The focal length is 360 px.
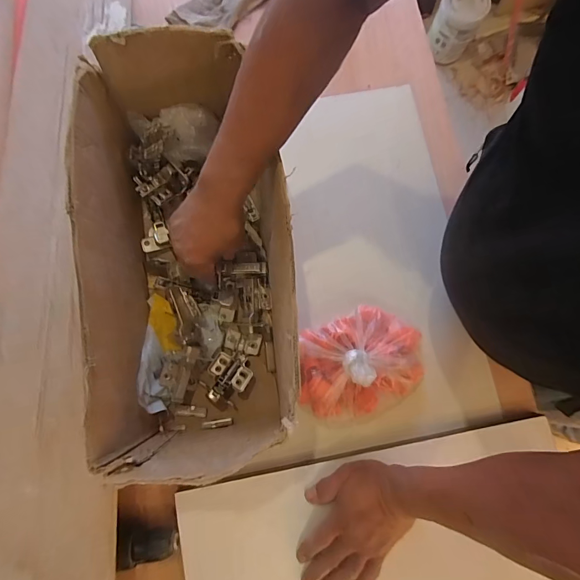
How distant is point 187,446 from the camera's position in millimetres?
407

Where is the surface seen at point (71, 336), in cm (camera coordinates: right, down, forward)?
(-27.8, 6.0, 46.2)

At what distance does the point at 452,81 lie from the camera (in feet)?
4.886

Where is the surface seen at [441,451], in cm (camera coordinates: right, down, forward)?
(19.7, 21.0, 47.3)

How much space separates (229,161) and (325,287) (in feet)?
0.820

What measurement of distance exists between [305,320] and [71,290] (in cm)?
31.5

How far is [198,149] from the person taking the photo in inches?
18.46

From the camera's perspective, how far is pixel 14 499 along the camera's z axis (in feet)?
1.288

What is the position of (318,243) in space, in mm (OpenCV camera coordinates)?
(44, -72, 558)

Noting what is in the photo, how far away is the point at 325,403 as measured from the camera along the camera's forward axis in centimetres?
47.2

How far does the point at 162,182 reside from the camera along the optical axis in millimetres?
515

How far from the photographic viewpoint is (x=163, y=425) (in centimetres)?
49.9

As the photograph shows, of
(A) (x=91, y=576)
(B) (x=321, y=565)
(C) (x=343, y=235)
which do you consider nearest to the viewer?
(A) (x=91, y=576)

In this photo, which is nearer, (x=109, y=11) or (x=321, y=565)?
(x=321, y=565)

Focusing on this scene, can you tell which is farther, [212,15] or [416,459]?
[212,15]

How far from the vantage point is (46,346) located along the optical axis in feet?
1.476

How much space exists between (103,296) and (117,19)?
1.557 feet

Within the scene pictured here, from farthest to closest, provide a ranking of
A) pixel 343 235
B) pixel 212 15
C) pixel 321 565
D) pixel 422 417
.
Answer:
pixel 212 15 → pixel 343 235 → pixel 422 417 → pixel 321 565

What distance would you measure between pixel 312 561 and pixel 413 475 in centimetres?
17.3

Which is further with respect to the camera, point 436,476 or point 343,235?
point 343,235

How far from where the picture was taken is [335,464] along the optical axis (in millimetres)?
475

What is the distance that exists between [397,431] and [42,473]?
0.438 meters

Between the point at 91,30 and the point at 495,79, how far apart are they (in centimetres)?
154.5
